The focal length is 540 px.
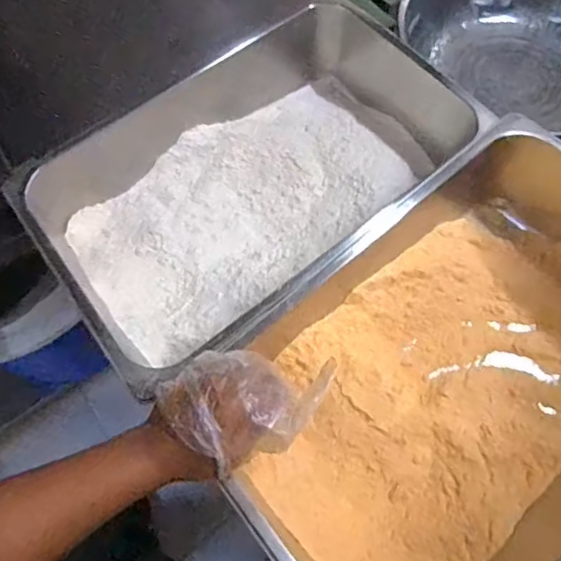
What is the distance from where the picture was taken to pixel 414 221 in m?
0.75

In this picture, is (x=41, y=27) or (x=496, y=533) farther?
(x=41, y=27)

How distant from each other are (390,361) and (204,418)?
29.1 centimetres

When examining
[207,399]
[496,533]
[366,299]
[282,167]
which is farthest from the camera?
[282,167]

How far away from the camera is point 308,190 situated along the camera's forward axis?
2.502ft

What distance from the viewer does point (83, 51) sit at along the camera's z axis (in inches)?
33.71

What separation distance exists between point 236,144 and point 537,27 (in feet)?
1.73

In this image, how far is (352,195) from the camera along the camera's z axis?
0.74 metres

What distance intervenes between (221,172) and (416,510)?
47.8cm

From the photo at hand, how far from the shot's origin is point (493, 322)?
700 mm

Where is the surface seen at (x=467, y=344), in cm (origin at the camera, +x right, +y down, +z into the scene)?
(23.2, 7.3, 69.5)

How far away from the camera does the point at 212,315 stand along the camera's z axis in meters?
0.67

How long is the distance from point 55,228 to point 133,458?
1.131 feet

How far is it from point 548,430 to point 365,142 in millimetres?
433

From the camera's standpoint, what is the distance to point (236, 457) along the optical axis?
481 mm

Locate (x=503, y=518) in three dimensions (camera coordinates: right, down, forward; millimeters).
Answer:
(227, 237, 598)

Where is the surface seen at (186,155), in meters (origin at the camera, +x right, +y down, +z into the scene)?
(-0.134, -0.182, 0.756)

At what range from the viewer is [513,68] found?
83.3 centimetres

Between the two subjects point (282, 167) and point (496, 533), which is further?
point (282, 167)

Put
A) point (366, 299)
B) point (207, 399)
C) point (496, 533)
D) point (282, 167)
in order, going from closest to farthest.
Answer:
1. point (207, 399)
2. point (496, 533)
3. point (366, 299)
4. point (282, 167)

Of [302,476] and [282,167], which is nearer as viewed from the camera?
[302,476]

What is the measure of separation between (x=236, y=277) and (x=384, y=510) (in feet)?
1.01

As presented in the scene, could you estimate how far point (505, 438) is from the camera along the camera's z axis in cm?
63.7
